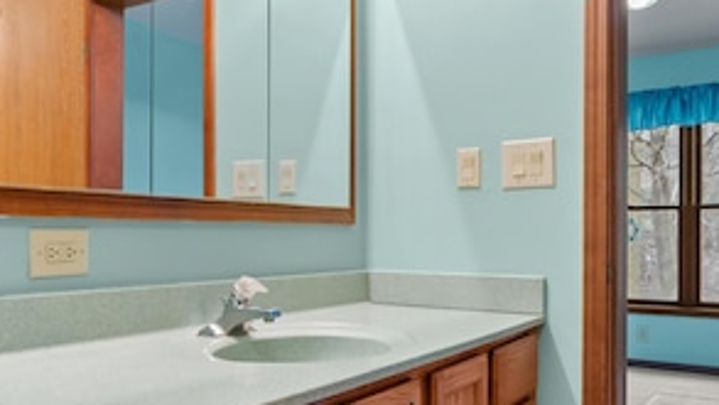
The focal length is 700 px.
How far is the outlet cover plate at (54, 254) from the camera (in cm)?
132.3
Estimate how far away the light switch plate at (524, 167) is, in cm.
188.9
